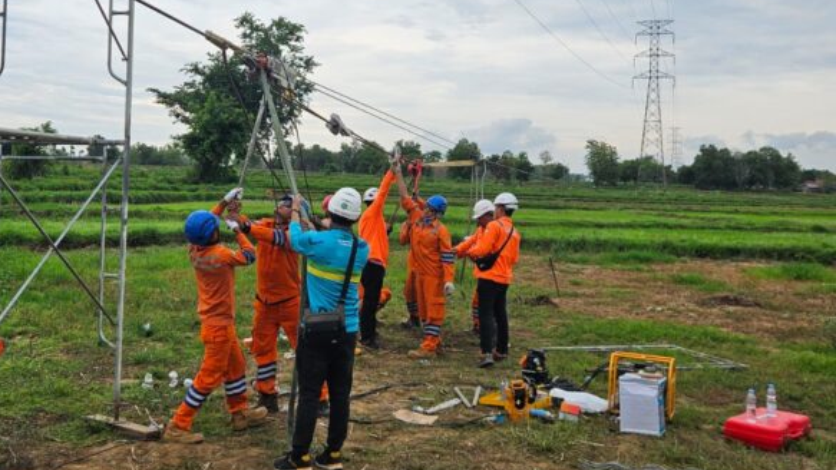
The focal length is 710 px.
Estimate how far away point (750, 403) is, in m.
6.64
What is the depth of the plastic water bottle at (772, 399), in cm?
669.5
